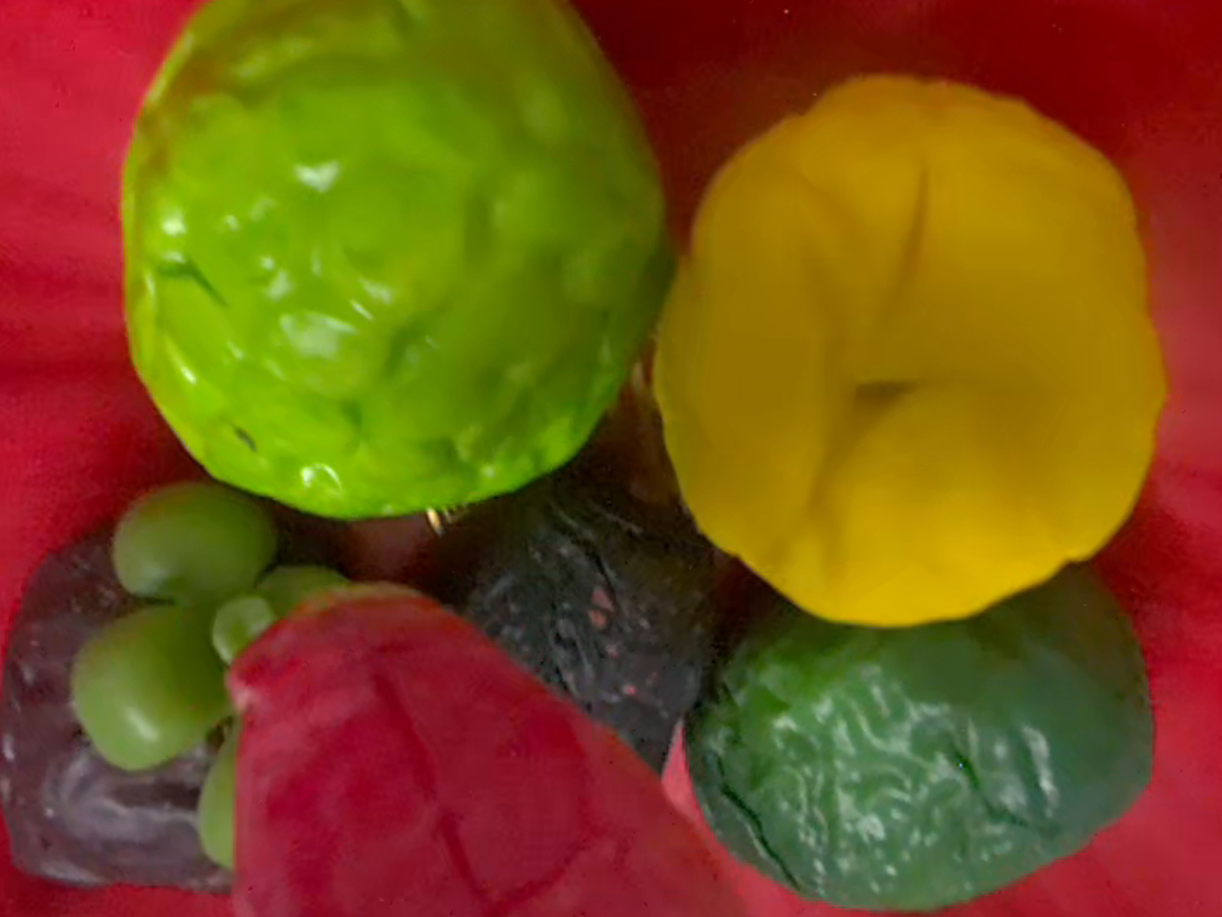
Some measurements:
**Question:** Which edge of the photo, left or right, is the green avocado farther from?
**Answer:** Left

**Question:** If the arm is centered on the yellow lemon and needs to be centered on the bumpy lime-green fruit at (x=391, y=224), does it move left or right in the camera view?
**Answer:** Left

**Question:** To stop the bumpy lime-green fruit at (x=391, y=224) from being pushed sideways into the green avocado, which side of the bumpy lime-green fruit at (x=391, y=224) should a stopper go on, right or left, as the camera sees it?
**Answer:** Right

